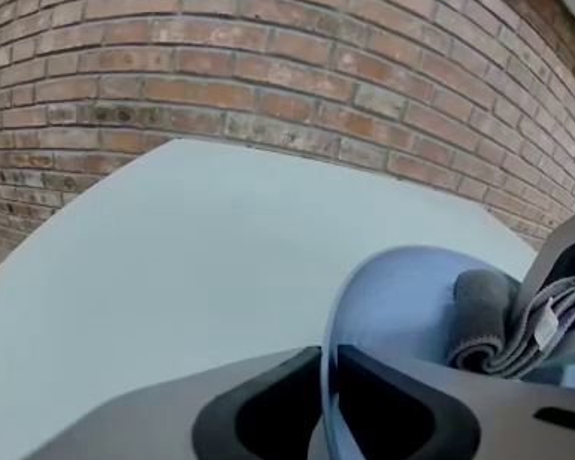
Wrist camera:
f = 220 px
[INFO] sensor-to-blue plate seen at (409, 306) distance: 14.8 cm.
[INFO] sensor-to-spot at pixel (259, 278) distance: 17.5 cm.
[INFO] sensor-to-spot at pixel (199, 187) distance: 28.3 cm.
